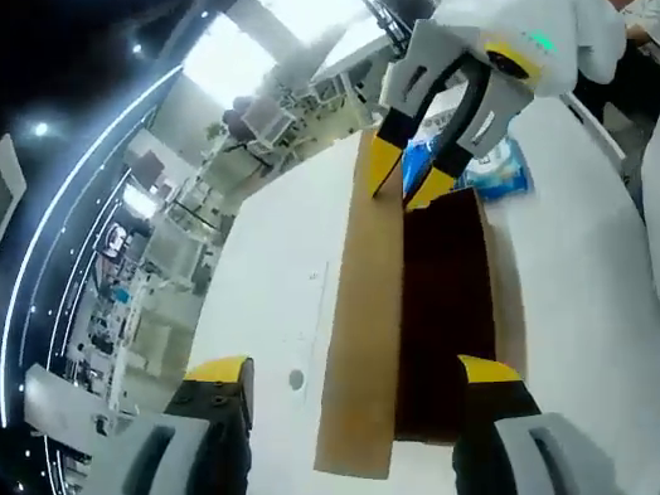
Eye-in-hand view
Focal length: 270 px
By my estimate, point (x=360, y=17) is 3218 mm from the camera.
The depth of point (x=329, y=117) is 3148 mm.
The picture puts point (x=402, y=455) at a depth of 258 mm.
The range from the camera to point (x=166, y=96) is 4251 mm.
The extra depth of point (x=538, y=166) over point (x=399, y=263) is 151 mm.
